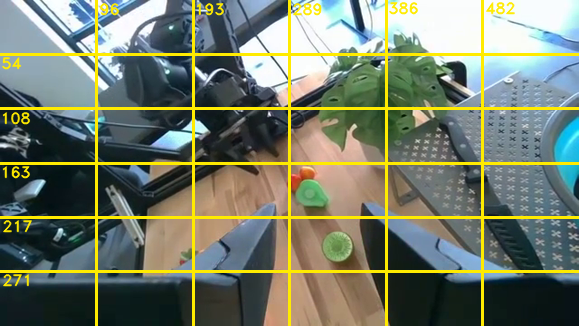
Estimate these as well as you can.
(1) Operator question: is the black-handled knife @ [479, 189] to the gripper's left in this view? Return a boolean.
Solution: false
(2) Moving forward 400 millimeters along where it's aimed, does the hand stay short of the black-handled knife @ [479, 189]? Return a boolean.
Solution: false
